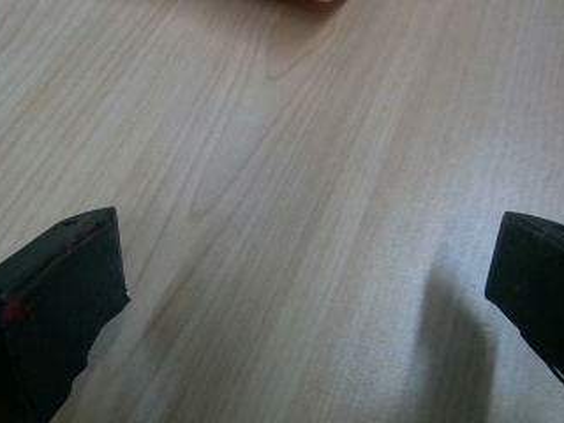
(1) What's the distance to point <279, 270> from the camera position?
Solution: It's about 10.8 cm away.
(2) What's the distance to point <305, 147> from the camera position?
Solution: It's about 12.5 cm away.
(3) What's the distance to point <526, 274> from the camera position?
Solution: It's about 7.9 cm away.
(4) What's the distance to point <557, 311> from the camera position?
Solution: It's about 7.2 cm away.
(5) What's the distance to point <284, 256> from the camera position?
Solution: It's about 11.0 cm away.
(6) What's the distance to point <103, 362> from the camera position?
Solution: It's about 9.8 cm away.
